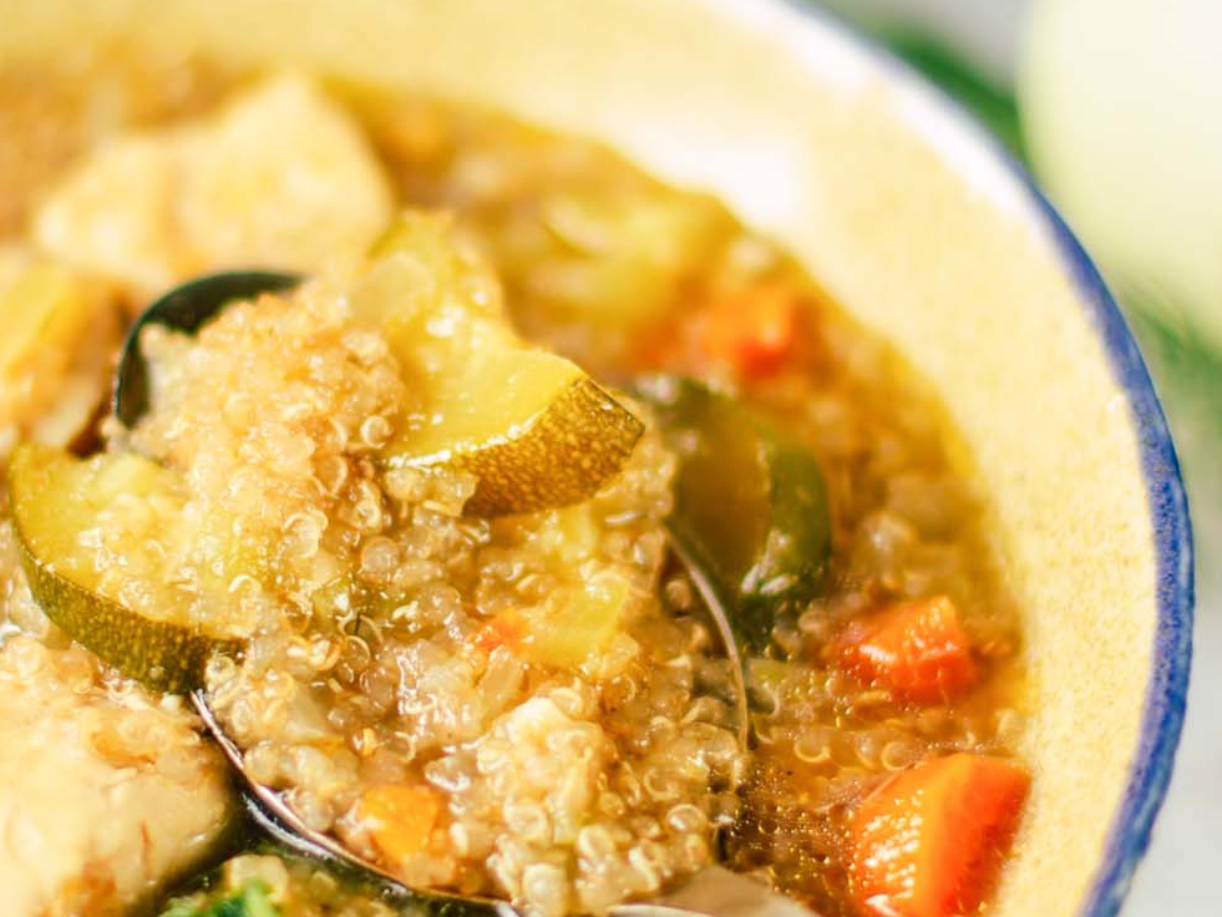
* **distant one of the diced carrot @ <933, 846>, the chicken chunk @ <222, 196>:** the chicken chunk
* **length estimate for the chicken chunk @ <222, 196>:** 0.039 m
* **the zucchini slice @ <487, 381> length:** 0.031 m
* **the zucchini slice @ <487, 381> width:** 0.018 m
